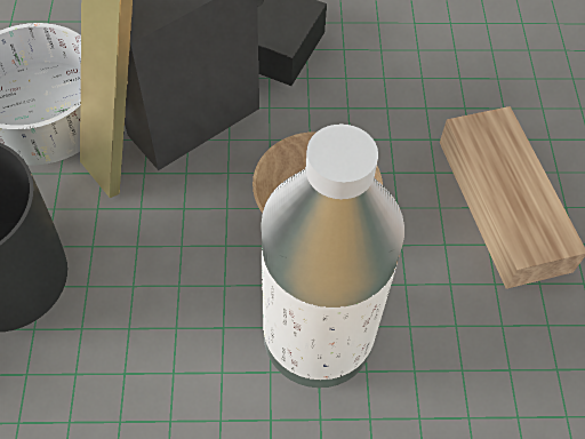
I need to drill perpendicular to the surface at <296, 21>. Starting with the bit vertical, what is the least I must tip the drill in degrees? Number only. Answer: 0
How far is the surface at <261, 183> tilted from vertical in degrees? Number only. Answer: 35
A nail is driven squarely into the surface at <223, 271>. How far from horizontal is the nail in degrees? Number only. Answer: 90
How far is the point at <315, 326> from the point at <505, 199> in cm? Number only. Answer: 19
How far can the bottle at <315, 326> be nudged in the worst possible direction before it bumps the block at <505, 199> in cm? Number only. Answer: 10
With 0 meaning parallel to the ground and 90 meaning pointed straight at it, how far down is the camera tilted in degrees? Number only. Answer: 59
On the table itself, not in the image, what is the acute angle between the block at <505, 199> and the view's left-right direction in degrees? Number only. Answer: 75
